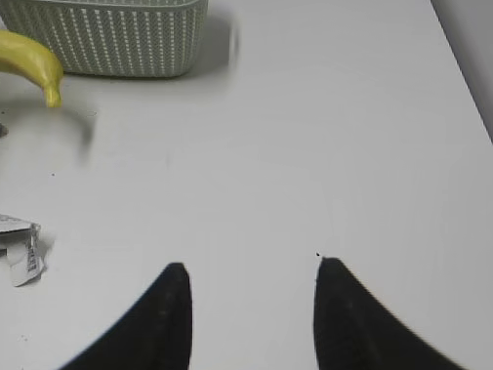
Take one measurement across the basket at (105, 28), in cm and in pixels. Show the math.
True size ≈ 18.3 cm
Opposite edges: (10, 29), (202, 29)
Size in pixels = 202 − 10 = 192 px
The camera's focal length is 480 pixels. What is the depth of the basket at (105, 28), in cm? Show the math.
Distance from the camera = focal length × true size ÷ size in pixels = 480 × 18.3 ÷ 192 = 45.8 cm
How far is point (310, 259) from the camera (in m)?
0.392
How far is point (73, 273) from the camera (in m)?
0.370
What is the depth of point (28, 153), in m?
0.439
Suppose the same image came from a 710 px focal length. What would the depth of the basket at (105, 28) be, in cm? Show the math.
Distance from the camera = focal length × true size ÷ size in pixels = 710 × 18.3 ÷ 192 = 67.7 cm
